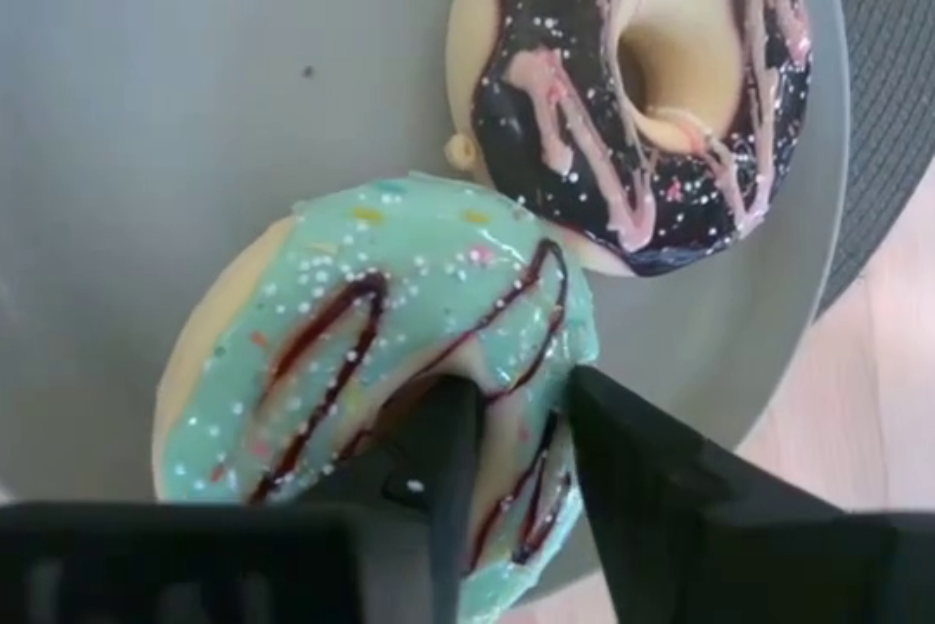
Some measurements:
- Looking at the picture, would you say the small grey plate at pixel (120, 193) is left or right of the chocolate-frosted donut at pixel (646, 129)?
= left
- Would moving the gripper left take it away from the green-frosted donut at pixel (380, 371)?
= No.
- If the green-frosted donut at pixel (380, 371) were slid to the small grey plate at pixel (120, 193), which way would it move in the image, down or up?
= up
